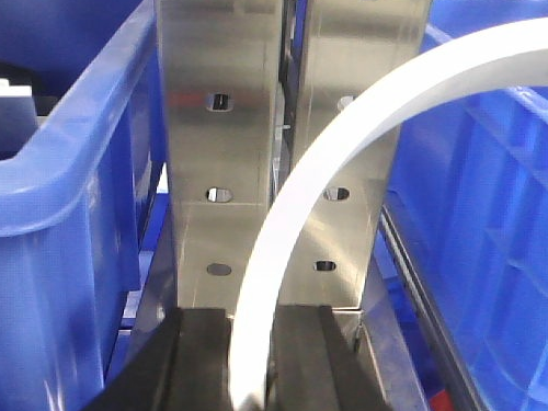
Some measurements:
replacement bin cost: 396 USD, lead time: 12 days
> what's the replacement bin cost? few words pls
396 USD
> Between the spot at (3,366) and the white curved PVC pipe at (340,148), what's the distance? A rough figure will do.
6 inches.
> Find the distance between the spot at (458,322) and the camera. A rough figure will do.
14 inches.
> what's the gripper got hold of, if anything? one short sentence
It looks to be holding a white curved strip between its dark fingers.
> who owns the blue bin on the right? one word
Unknown
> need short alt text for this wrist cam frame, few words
Gripper view between blue plastic bins
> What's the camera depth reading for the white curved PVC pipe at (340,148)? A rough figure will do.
4 inches.
